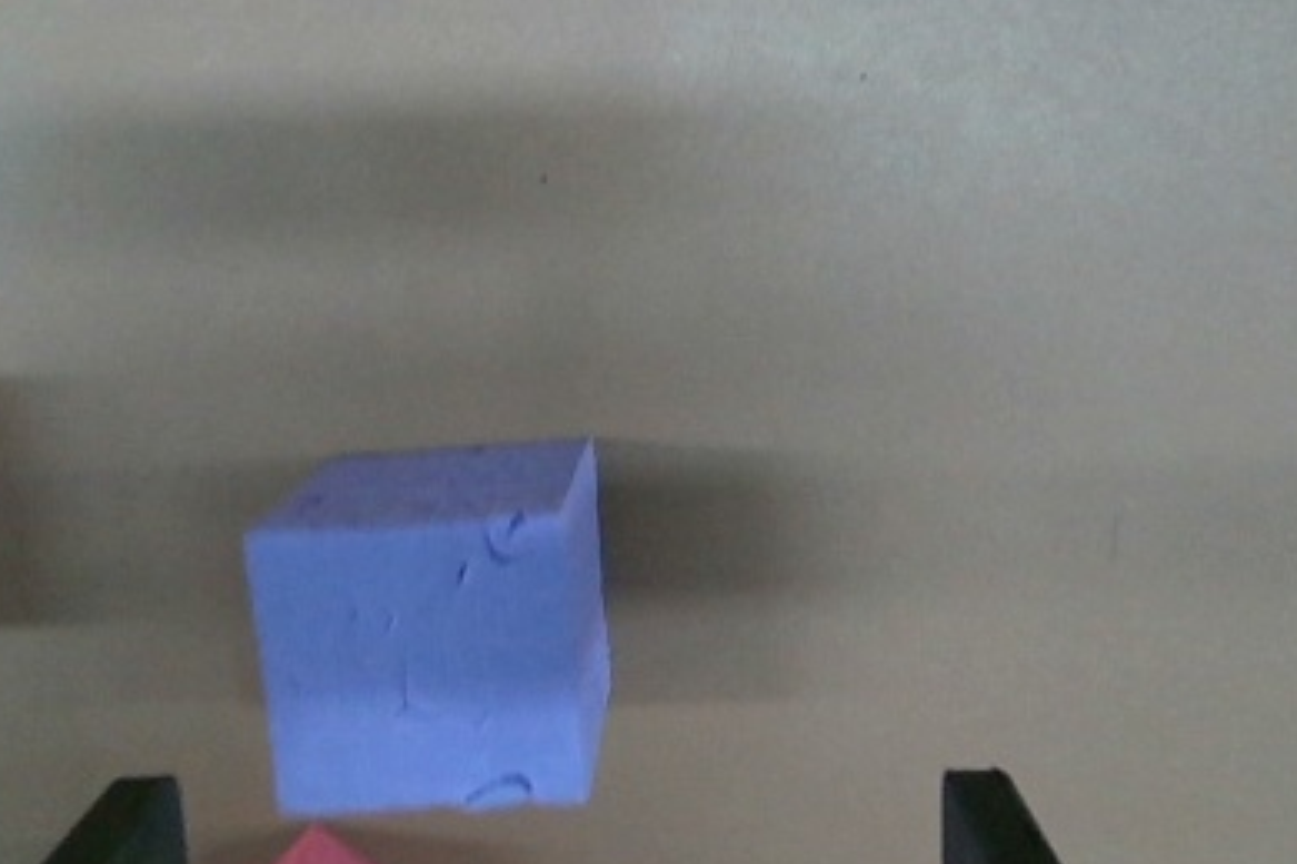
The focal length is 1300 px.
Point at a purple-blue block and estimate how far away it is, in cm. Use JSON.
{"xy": [425, 585], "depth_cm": 24.6}
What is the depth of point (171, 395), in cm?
30.2
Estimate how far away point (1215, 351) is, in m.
0.29
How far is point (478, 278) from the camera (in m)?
0.30
